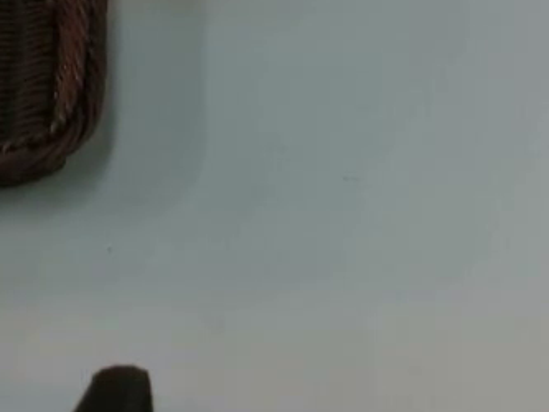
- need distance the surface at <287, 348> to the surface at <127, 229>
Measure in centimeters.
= 9.8
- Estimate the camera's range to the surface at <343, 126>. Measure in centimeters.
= 51.7
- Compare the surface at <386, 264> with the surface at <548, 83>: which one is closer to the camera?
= surface at <386, 264>
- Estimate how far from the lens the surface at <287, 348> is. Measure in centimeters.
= 43.8
